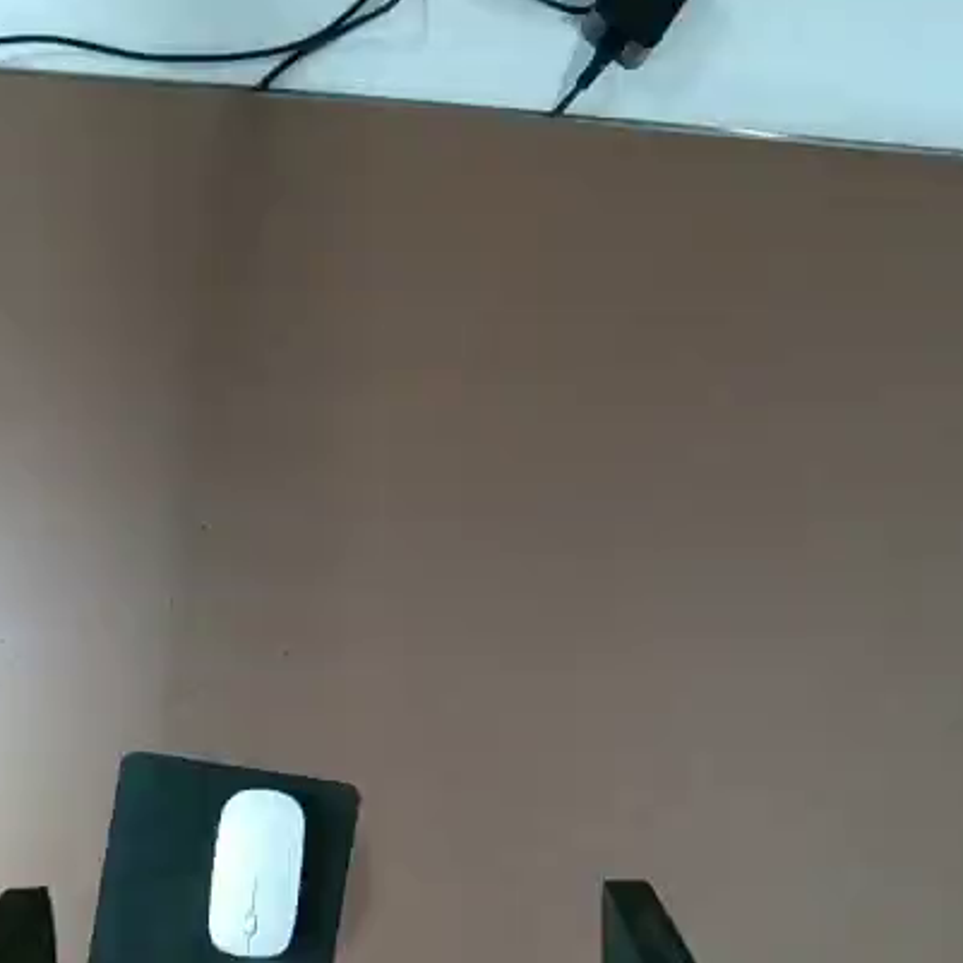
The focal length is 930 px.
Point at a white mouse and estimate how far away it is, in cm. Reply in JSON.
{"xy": [258, 848], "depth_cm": 61.6}
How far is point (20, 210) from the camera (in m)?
0.629
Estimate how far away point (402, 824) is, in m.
0.639
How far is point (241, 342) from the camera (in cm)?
63.7
